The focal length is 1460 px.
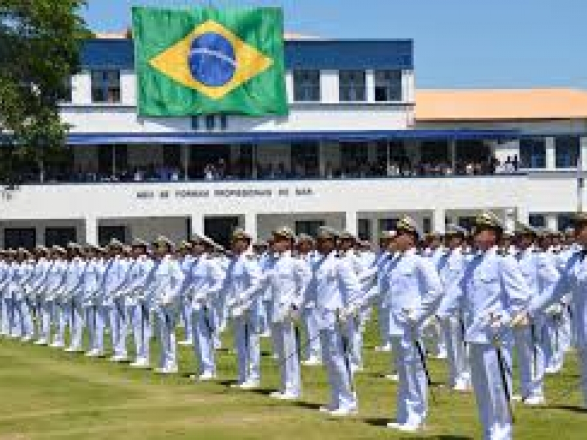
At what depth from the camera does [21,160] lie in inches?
1377

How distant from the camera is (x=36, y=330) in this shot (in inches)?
1417

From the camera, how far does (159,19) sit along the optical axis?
69406 mm

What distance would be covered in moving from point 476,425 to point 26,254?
73.2ft

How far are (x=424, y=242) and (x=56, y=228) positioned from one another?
47.0 meters

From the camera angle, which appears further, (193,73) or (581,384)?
(193,73)

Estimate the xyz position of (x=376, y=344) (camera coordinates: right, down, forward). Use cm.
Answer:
(169, 253, 2962)

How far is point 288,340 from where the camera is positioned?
19359 mm

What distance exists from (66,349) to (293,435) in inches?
650

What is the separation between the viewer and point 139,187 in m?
66.4

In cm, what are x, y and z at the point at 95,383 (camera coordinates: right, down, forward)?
(-303, 249, 2233)

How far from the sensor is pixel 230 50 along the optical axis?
70423 millimetres

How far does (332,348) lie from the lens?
56.7 feet

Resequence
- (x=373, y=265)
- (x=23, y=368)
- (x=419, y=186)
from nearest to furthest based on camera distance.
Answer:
(x=373, y=265), (x=23, y=368), (x=419, y=186)

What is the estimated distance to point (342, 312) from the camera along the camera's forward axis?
17.3 meters

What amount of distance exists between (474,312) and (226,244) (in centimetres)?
5549

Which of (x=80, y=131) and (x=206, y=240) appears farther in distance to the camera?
(x=80, y=131)

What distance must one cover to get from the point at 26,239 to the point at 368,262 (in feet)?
138

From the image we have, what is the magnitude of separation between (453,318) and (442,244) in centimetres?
298

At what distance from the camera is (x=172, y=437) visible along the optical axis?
1549cm

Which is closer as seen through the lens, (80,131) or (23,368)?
(23,368)

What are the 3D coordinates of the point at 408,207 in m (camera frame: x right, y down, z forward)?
(5.41, -0.60, 69.22)

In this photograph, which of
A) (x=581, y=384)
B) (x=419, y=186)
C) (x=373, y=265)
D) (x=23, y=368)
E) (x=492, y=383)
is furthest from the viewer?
(x=419, y=186)
